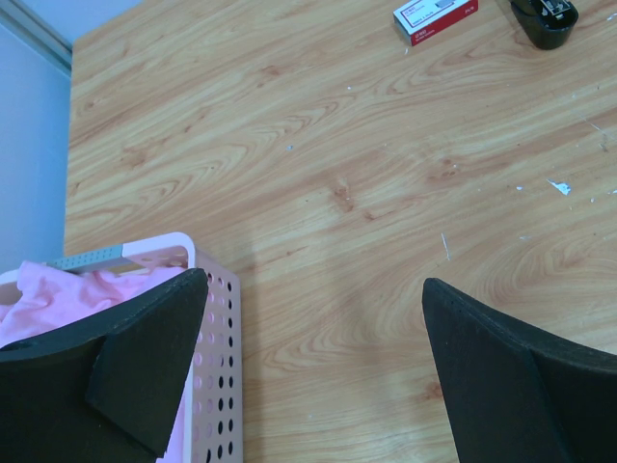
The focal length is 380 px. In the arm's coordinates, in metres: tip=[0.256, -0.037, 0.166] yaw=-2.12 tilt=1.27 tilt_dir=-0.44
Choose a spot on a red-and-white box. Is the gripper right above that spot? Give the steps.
Red-and-white box: at (420, 18)
Going straight down, the gripper lands at: (382, 332)
Error right in the image ≈ 0.054 m
Error up in the image ≈ 0.284 m
Image right, in the arm's axes = (cos(yaw), sin(yaw)) = (cos(-2.12), sin(-2.12)) = (-0.522, -0.853)
Image up, in the arm's axes = (-sin(yaw), cos(yaw)) = (0.853, -0.522)
Move = error right × image right + error up × image up = 0.054 × (-0.522, -0.853) + 0.284 × (0.853, -0.522) = (0.214, -0.194) m
New position = tip + move = (0.256, -0.037) + (0.214, -0.194) = (0.470, -0.231) m
Distance to move = √(0.214² + (-0.194)²) = 0.289 m
Lined up (within 0.02 m)? 0.289 ≥ 0.02, so no
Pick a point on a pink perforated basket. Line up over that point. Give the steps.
Pink perforated basket: at (206, 434)
Going straight down, the gripper lands at: (382, 332)
Error right in the image ≈ -0.105 m
Error up in the image ≈ -0.069 m
Image right, in the arm's axes = (cos(yaw), sin(yaw)) = (cos(-2.12), sin(-2.12)) = (-0.522, -0.853)
Image up, in the arm's axes = (-sin(yaw), cos(yaw)) = (0.853, -0.522)
Move = error right × image right + error up × image up = -0.105 × (-0.522, -0.853) + (-0.069) × (0.853, -0.522) = (-0.004, 0.126) m
New position = tip + move = (0.256, -0.037) + (-0.004, 0.126) = (0.252, 0.089) m
Distance to move = √((-0.004)² + 0.126²) = 0.126 m
Lined up to begin with (within 0.02 m)? 0.126 ≥ 0.02, so no
